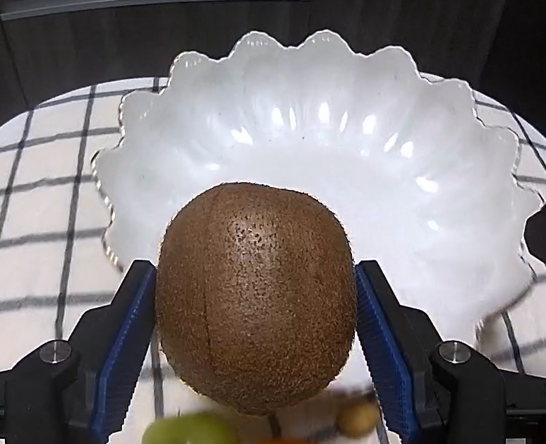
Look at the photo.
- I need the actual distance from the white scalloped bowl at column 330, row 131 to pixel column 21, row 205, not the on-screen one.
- 10.3 inches
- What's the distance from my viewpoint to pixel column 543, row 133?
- 27.3 inches
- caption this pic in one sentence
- A gripper with blue-lined black jaws holds a brown kiwi in front of a white scalloped bowl on a checked cloth.
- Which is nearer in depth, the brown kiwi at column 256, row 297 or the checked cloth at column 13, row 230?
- the brown kiwi
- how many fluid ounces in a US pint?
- 16 US fluid ounces
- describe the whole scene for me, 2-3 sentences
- A fuzzy brown kiwi is held between two black gripper jaws with blue pads, close to the camera. Behind it, a shiny white bowl with a scalloped rim stands on a table covered by a white cloth with dark grid lines. A few blurry green, orange and brownish things show along the bottom edge, and the background is dark.
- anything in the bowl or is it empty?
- The visible part of the bowl looks empty.
